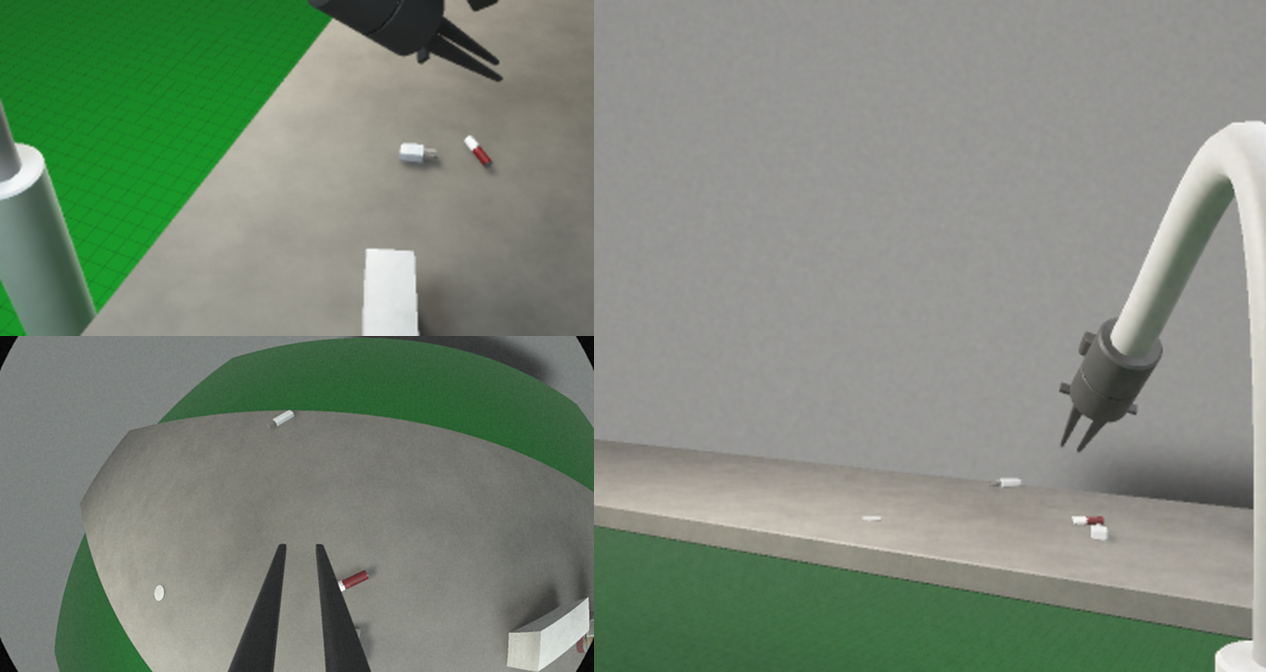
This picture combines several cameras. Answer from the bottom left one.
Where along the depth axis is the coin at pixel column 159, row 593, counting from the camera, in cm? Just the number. 24.1
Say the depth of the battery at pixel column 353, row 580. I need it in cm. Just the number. 18.1
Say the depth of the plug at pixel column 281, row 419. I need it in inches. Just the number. 13.9
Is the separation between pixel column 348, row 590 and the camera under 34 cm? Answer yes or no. Yes
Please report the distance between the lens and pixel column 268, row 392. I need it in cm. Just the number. 234.0
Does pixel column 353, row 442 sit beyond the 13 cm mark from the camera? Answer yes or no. Yes
